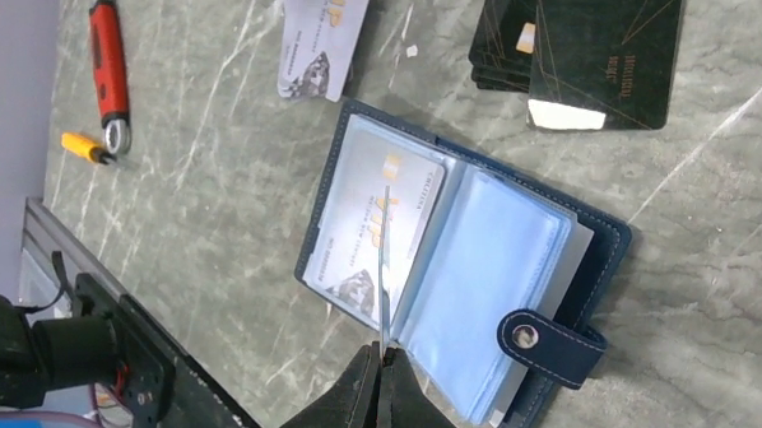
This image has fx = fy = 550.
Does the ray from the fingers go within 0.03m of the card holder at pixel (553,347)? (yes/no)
No
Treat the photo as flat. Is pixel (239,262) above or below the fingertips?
Above
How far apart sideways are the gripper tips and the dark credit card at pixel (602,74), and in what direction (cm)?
Right 8.2cm
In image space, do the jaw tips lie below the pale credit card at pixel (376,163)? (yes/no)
Yes
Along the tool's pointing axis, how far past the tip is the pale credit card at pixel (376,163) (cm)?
About 13.8cm
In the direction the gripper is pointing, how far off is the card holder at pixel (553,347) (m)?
About 0.035m
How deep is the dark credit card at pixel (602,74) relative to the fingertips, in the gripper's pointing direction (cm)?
About 11.8cm
